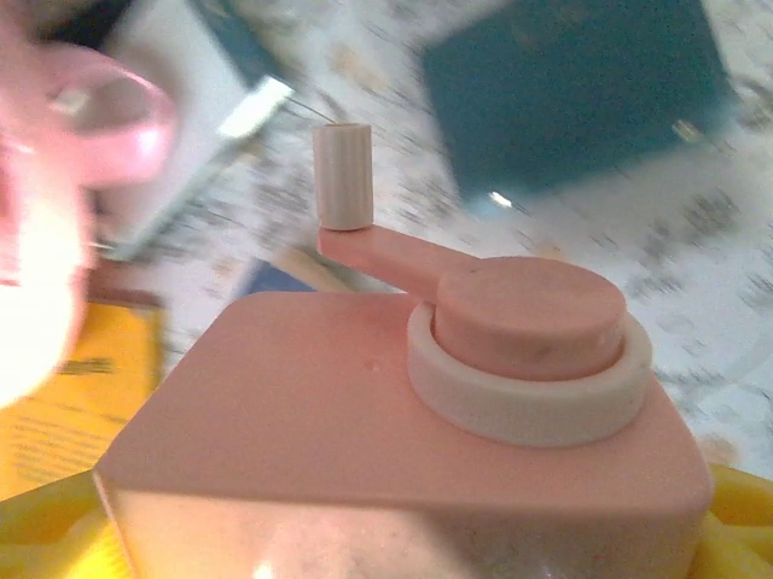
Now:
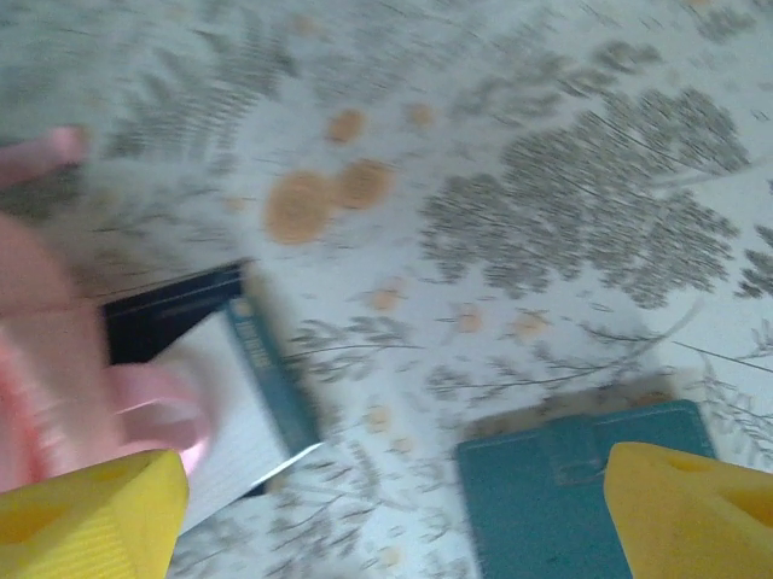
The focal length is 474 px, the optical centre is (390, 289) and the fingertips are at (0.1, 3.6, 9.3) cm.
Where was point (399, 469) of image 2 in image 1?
[369, 104]
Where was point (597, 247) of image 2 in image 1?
out of view
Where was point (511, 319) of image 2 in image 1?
out of view
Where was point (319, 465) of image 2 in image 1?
[291, 121]
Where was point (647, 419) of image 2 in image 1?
out of view
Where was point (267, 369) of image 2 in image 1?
[223, 20]
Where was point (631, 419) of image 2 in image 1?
out of view
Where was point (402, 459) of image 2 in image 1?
[371, 93]
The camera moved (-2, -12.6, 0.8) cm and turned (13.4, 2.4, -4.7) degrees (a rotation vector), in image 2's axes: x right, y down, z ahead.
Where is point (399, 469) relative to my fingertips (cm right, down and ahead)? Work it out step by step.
Match in image 1: (369, 104)
Lens distortion: small
Without the rotation = (369, 104) rotated by (-13.4, -2.4, 4.7) degrees = (361, 221)
Disparity in y = 221 - 469 = -248 px
Pixels from centre = 221 - 289 = -68 px
Depth = (focal length · move down - pixels from centre · move ahead) / disparity = (474 · (-12.6) - (-68) · 0.8) / (-248) = (-5972.4 - (-54.4)) / (-248) = -5918 / (-248) = 23.9 cm
Right of the camera = (x - centre x) · depth / focal length = (399 - 390) · 23.9 / 474 = 0.5 cm
Down from the camera = (y - centre y) · depth / focal length = (469 - 289) · 23.9 / 474 = 9.1 cm
From the fingertips = (right, down, depth) - fingertips = (0.5, 9.1, 23.9) - (0.1, 3.6, 9.3) = (0.4, 5.5, 14.6) cm
Between the fingers? no
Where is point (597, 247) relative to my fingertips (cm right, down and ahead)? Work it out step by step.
Match in image 1: out of view, so can't triangulate
Estimated depth ≈ 22.5 cm
Right of the camera = (x - centre x) · depth / focal length = (597 - 390) · 22.5 / 474 = 9.8 cm
Down from the camera = (y - centre y) · depth / focal length = (247 - 289) · 22.5 / 474 = -2.0 cm
From the fingertips = (right, down, depth) - fingertips = (9.8, -2.0, 22.5) - (0.1, 3.6, 9.3) = (9.7, -5.6, 13.2) cm
Between the fingers? no
